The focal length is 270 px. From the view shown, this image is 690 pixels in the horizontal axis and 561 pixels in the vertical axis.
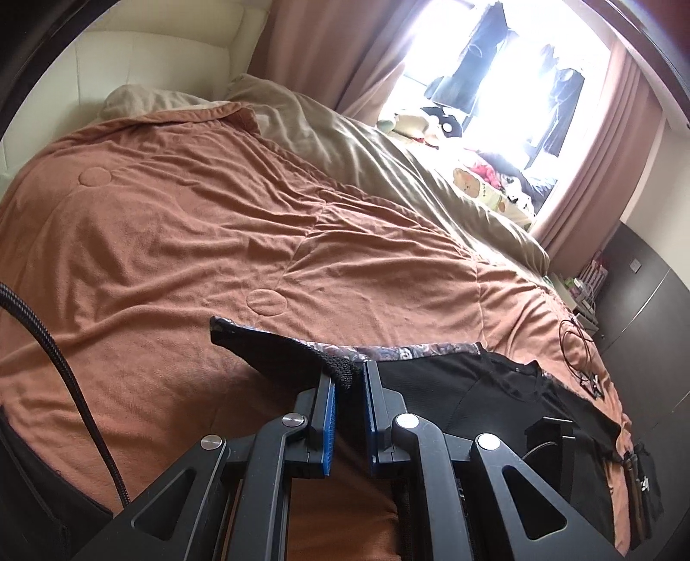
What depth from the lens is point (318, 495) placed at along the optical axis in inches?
7.05

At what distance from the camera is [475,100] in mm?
1156

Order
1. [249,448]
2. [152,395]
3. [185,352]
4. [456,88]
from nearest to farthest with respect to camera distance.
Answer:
[249,448] < [152,395] < [185,352] < [456,88]

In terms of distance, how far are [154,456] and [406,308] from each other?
409mm

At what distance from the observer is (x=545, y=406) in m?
0.379

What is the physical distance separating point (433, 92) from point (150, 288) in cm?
181.6

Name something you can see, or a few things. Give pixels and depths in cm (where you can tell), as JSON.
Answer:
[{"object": "brown blanket", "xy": [345, 267], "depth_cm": 43.5}, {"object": "wide bed", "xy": [180, 241], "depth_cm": 28.8}, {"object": "bright window", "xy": [509, 60]}]

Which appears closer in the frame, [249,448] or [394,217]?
[249,448]

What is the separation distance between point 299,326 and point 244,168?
0.358m

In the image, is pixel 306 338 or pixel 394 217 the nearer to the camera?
pixel 306 338

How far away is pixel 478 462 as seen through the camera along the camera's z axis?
5.6 cm

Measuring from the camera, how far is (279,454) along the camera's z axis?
60 mm

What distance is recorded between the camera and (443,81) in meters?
1.126

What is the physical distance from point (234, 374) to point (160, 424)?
9.3cm

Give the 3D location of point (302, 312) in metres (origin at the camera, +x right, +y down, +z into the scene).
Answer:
(-0.057, 0.019, 0.343)

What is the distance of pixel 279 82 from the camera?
0.900 metres

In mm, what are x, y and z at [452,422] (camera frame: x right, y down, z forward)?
(133, 155, 288)

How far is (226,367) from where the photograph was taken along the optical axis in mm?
241
